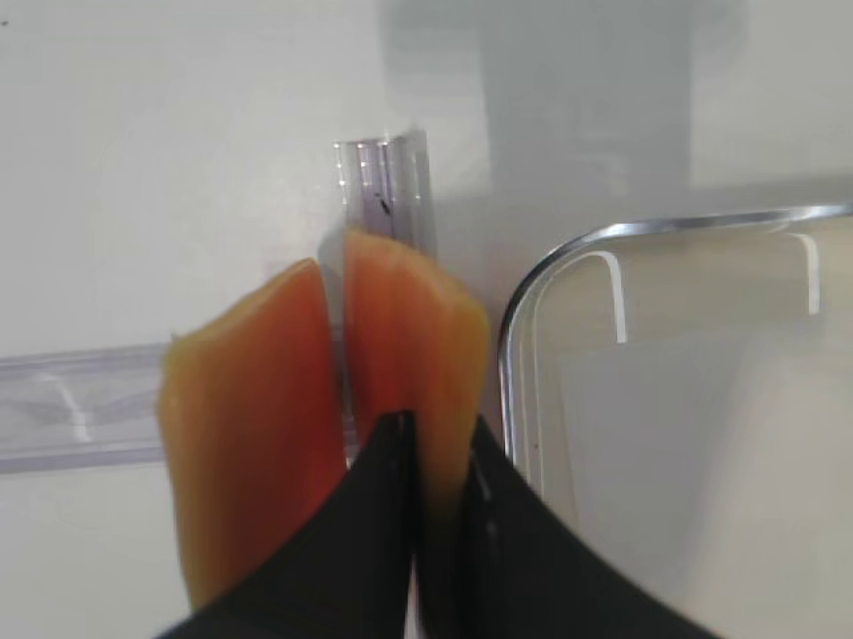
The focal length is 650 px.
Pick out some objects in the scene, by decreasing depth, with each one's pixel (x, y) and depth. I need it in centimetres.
1. clear plastic strip: [93, 408]; 18.8 cm
2. clear plastic tray: [679, 393]; 18.4 cm

